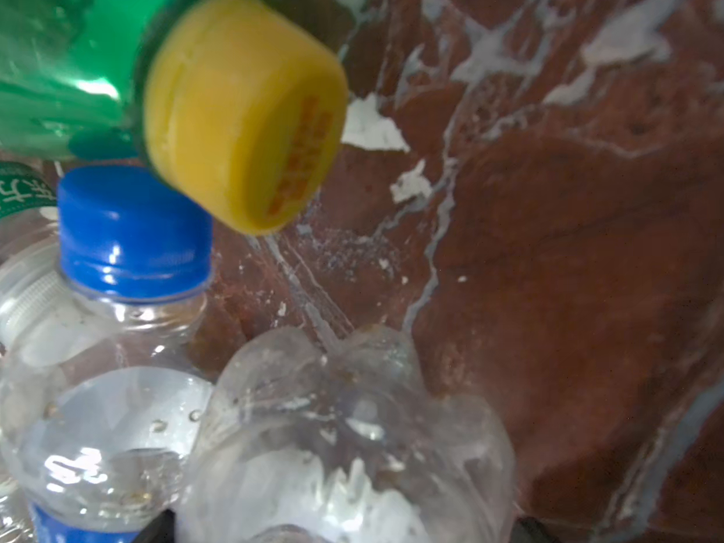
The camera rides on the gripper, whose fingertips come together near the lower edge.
[request] pointing at the blue-capped bottle at (103, 390): required horizontal and vertical move
Give it in metres. Positive means right and up.
[reply] (-0.055, +0.029)
[request] How far should the end effector advance along its axis to be level with the blue cap at (134, 230)? Give it in metres.
[reply] 0.016
[request] Left or right of the claw is the yellow cap at (243, 85)?
[reply] left
[request] For alignment with the blue cap at (134, 230), would you move the gripper left or right?
[reply] left
[request] Does the green bottle at (92, 58) lie on the left-hand or right-hand side of the gripper?
[reply] left
[request] By how much should the gripper move forward to bring its tips level with the blue-capped bottle at (103, 390)? Give it in metres.
[reply] 0.015
[request] How far must the jaws travel forward to reach the level of the green bottle at (92, 58)? Give it in metres.
[reply] 0.006
